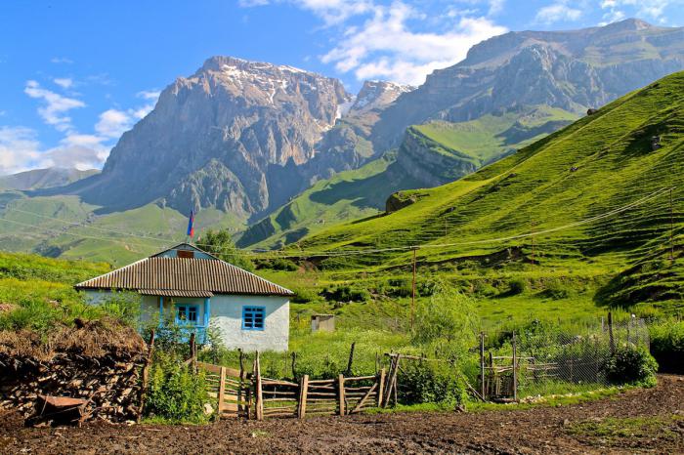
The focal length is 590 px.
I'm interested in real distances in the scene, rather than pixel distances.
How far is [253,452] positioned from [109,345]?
6774 mm

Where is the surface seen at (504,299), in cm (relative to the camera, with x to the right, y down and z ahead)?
(2031, 897, 7406)

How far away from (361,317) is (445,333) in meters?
41.0

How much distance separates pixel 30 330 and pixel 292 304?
2292 inches

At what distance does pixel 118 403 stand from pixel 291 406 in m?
7.13

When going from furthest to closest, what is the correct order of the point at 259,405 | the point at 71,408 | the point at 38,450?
the point at 259,405 > the point at 71,408 > the point at 38,450

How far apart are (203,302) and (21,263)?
3690 cm

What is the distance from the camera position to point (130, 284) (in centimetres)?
4316

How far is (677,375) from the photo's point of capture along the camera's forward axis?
3472 cm

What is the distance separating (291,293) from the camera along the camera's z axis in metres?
44.9

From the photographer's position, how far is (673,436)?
701 inches

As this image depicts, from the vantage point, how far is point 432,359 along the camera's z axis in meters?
26.6

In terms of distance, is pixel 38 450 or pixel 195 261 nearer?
pixel 38 450

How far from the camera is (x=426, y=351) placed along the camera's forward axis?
1103 inches

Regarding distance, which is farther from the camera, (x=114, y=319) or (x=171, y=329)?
(x=171, y=329)

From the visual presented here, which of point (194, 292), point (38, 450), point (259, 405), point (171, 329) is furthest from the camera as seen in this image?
point (194, 292)

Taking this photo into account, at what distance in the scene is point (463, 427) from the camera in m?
20.5

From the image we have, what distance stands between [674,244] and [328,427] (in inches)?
2533

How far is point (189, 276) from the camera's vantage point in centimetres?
4588

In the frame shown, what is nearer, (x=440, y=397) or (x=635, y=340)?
(x=440, y=397)

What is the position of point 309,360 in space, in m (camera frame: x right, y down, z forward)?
(-1.70, 6.93, 30.81)

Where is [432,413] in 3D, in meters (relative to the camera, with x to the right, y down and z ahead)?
(3.72, 7.66, 24.42)

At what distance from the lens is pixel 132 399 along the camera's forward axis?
20.0 m
